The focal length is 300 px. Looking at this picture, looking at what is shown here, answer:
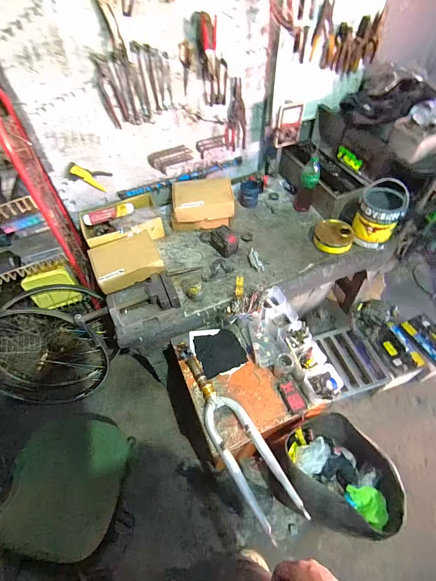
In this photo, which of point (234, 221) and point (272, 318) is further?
point (234, 221)

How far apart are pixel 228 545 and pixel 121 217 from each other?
1418mm

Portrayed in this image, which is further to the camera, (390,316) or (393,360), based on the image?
(390,316)

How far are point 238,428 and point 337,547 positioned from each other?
0.700 meters

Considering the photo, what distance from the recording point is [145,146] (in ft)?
4.233

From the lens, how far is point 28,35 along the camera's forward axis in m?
0.912

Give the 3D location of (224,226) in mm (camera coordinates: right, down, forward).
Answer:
(26, -278, 1316)

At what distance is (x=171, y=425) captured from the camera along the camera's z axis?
1.414m

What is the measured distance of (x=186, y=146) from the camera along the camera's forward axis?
1.361 m

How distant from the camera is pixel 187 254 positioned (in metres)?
1.341

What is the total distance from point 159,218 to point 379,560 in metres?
1.615

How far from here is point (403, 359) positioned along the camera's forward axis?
138.4 centimetres

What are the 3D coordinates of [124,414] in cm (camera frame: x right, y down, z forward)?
(-46.1, 61.0, 148.5)

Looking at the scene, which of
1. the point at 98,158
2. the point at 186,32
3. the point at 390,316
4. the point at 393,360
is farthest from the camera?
the point at 390,316

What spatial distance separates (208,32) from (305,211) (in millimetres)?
820

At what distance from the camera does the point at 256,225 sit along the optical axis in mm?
1424

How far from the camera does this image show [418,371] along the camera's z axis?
1.415 m

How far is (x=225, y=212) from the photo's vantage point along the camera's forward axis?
53.57 inches

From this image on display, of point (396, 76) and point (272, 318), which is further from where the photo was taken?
point (396, 76)

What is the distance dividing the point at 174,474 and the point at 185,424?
203 mm

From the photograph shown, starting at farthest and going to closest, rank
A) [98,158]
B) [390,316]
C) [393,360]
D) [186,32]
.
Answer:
1. [390,316]
2. [393,360]
3. [98,158]
4. [186,32]

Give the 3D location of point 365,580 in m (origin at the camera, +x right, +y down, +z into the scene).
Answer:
(0.541, 1.065, 1.105)

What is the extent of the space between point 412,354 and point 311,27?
4.780 feet
